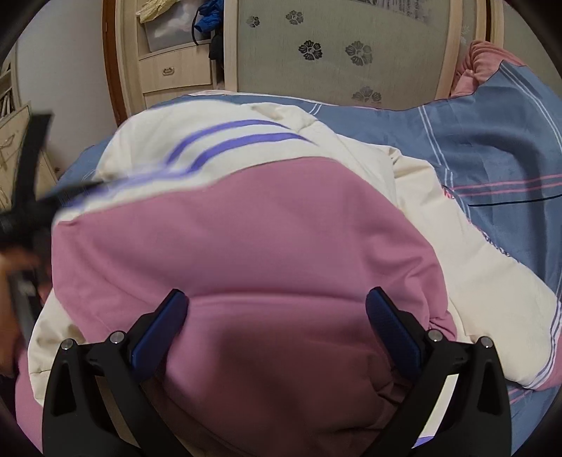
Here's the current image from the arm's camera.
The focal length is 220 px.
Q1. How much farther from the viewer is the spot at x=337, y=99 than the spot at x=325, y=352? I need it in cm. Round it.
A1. 55

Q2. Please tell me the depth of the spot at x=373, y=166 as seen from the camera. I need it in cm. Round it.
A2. 18

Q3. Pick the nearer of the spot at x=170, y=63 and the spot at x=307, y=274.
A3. spot at x=307, y=274

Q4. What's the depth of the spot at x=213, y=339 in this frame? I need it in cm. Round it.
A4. 9

